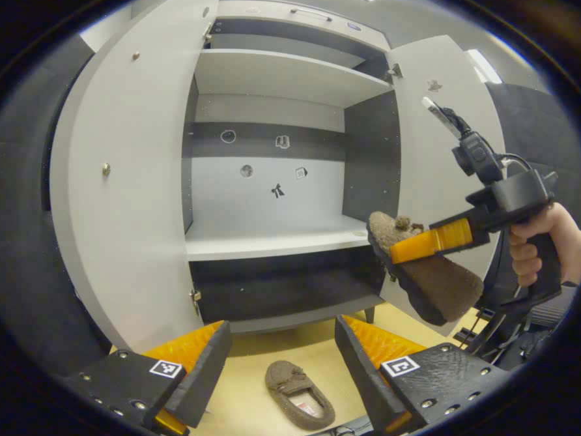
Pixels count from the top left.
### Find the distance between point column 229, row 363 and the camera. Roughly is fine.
Approx. 298 millimeters

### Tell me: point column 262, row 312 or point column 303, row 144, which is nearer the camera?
Point column 262, row 312

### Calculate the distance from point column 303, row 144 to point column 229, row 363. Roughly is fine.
Approx. 652 millimeters

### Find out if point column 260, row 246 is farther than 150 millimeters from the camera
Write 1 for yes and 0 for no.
1

